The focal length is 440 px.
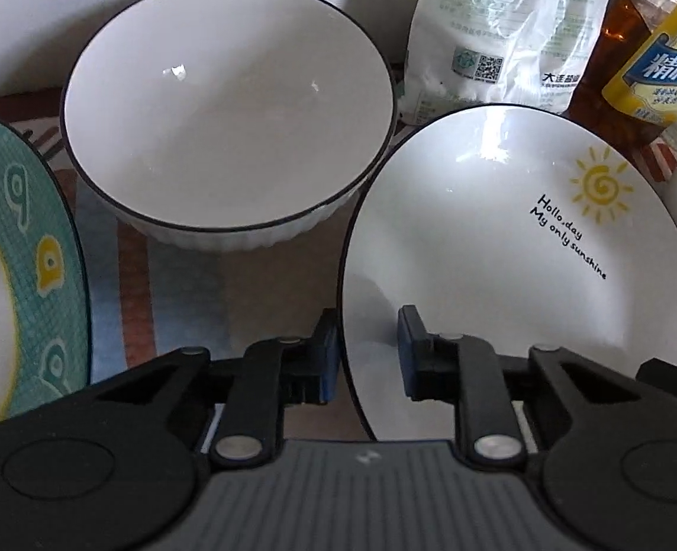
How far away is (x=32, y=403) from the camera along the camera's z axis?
0.136 meters

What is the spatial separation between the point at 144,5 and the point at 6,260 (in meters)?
0.121

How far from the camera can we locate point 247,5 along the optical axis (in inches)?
6.19

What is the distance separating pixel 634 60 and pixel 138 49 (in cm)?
25.4

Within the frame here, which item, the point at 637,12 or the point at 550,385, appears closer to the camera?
the point at 550,385

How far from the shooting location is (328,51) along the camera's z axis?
16.2 cm

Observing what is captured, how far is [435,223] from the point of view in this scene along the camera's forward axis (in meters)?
0.187

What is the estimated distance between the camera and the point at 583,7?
0.535 feet

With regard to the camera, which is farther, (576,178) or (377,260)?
(576,178)

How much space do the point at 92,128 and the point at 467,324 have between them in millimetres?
163

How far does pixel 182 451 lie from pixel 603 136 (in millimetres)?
296

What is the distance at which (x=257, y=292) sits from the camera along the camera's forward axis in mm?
175

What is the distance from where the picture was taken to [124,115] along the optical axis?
144 millimetres

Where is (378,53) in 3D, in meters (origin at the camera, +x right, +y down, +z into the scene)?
(0.015, -0.085, 0.154)

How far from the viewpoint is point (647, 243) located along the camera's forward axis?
0.197 m

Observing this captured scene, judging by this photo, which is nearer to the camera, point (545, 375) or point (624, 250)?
point (545, 375)

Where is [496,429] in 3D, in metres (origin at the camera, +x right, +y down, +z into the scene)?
(0.025, 0.026, 0.066)

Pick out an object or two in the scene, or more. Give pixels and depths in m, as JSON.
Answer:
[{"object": "white sun plate", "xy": [509, 254], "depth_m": 0.199}, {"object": "white bowl", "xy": [231, 106], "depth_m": 0.171}]
